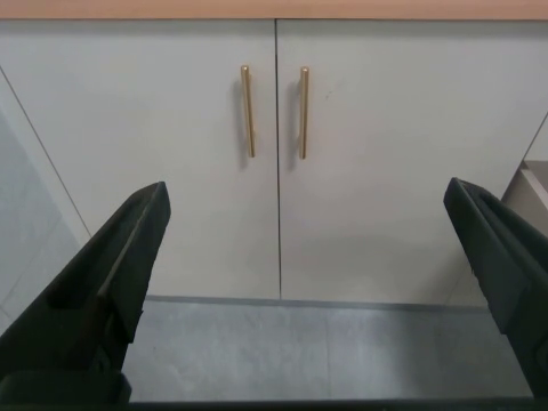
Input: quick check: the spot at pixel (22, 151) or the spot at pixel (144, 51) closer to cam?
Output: spot at pixel (144, 51)
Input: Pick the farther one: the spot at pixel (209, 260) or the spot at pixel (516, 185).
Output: spot at pixel (209, 260)
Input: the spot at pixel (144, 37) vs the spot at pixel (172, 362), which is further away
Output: spot at pixel (172, 362)
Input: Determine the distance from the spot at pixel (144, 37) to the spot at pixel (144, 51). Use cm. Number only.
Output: 1.9
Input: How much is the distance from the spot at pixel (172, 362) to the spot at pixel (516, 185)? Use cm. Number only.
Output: 80.9
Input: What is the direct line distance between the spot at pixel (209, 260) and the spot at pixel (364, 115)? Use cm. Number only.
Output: 42.9
